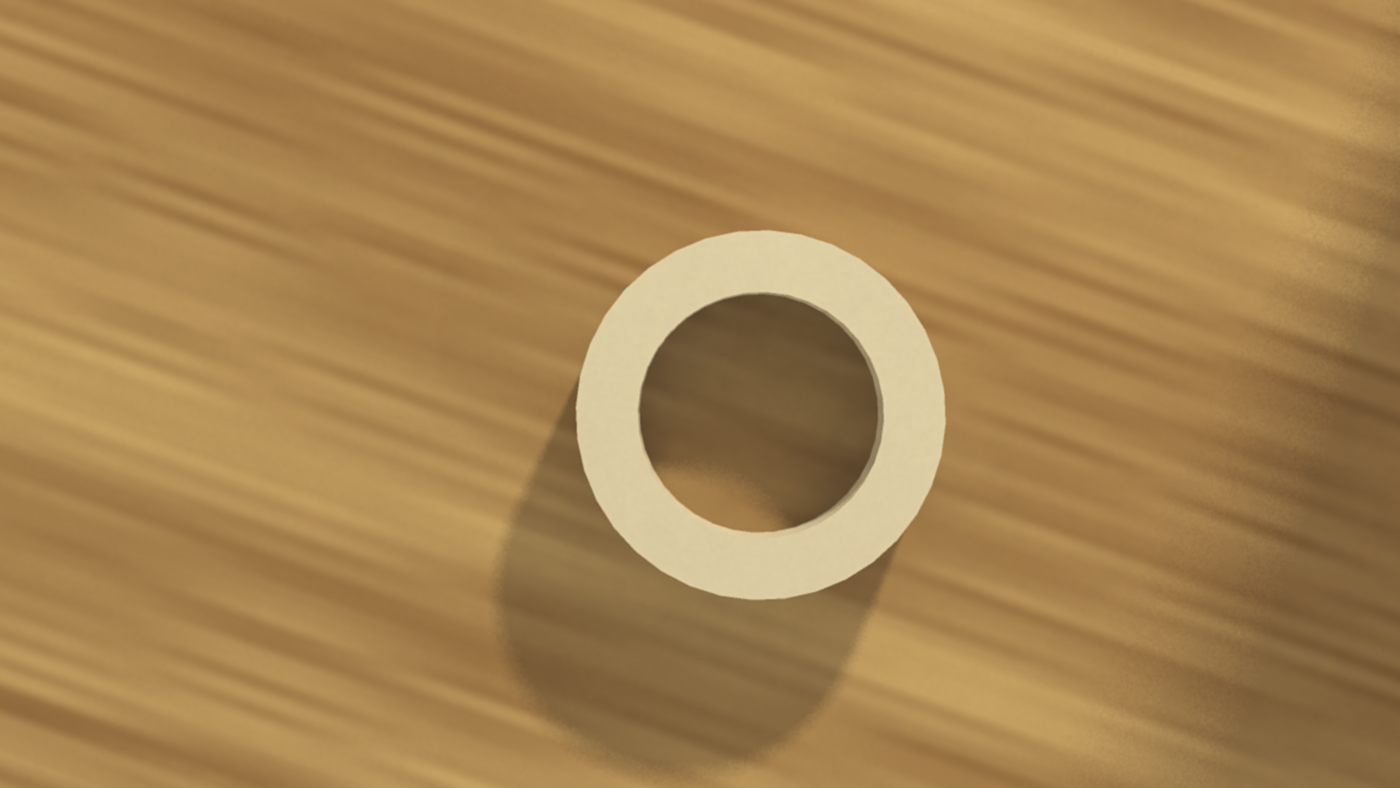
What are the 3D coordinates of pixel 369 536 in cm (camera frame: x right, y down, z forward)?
(-4.4, 1.9, 60.8)

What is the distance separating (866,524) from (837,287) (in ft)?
0.102

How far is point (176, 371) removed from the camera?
60.7cm

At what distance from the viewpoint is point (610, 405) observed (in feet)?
1.930

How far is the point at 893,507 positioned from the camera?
1.931 ft

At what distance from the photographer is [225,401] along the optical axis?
0.607 meters

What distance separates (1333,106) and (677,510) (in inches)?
4.11

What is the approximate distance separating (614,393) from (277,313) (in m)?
0.050

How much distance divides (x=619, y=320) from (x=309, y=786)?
77 mm

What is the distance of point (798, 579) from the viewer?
0.589 metres

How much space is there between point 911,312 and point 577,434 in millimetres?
46

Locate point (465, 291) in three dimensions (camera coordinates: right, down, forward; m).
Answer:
(-0.031, -0.014, 0.607)

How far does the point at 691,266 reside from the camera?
0.588m

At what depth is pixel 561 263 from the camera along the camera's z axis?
0.607m

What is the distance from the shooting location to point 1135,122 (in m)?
0.607

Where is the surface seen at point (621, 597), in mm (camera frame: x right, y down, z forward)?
(-11, 27, 608)

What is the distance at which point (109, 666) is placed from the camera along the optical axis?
0.608m

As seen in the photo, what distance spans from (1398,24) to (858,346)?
8.4 cm
